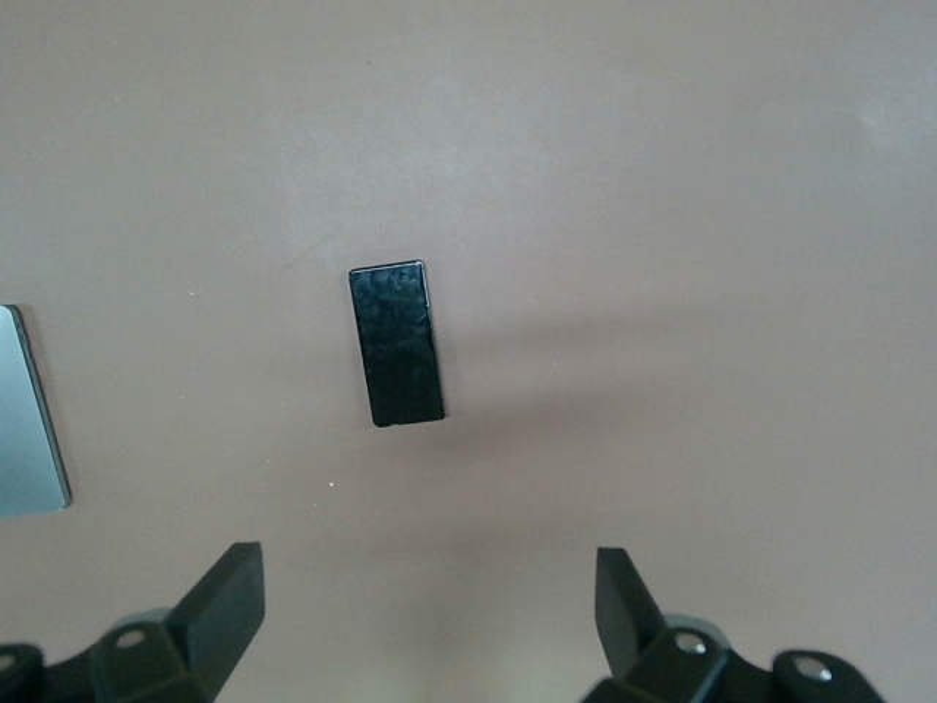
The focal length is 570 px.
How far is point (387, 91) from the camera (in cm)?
51.1
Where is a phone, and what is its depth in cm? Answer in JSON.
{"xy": [388, 293], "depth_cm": 54.4}
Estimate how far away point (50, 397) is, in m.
0.558
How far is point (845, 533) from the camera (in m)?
0.605
